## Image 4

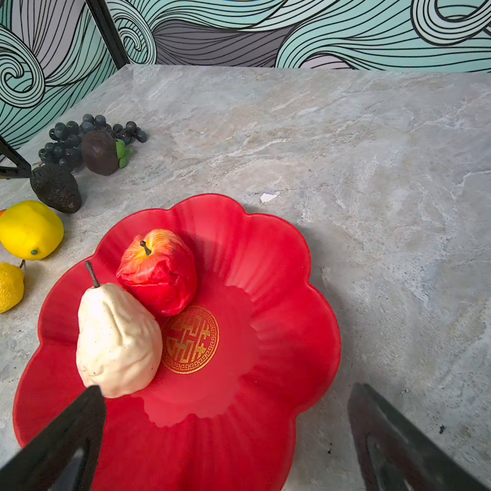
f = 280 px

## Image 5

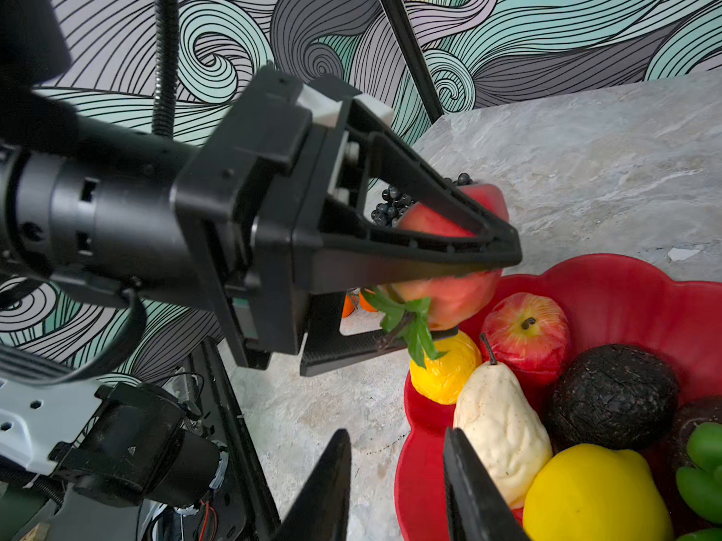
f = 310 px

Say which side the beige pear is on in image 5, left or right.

right

